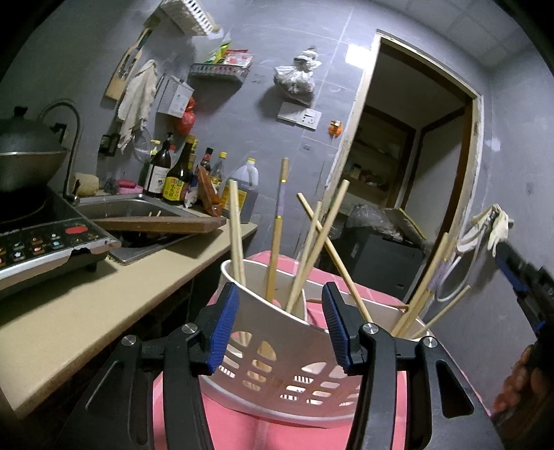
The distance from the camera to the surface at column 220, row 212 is 769 mm.
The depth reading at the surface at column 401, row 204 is 1833 mm.
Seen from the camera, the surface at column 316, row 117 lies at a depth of 783 mm.
